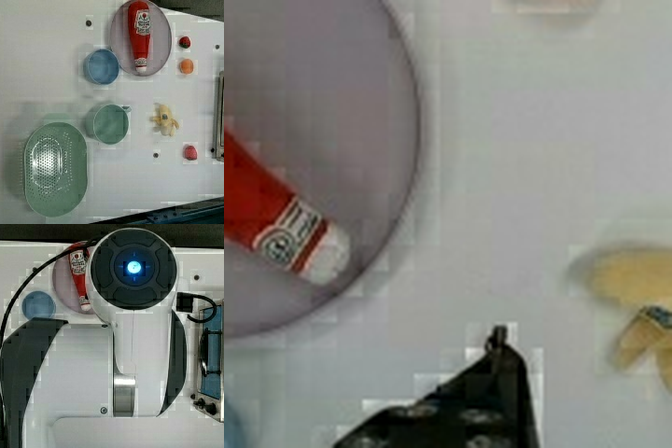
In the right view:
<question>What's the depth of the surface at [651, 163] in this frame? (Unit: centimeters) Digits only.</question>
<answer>58.1</answer>
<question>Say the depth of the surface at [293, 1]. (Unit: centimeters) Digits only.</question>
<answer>58.1</answer>
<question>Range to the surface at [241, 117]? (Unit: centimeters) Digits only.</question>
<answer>57.9</answer>
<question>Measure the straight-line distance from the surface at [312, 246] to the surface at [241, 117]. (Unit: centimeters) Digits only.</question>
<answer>8.9</answer>
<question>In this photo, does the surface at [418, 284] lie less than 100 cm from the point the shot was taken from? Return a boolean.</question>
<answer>true</answer>
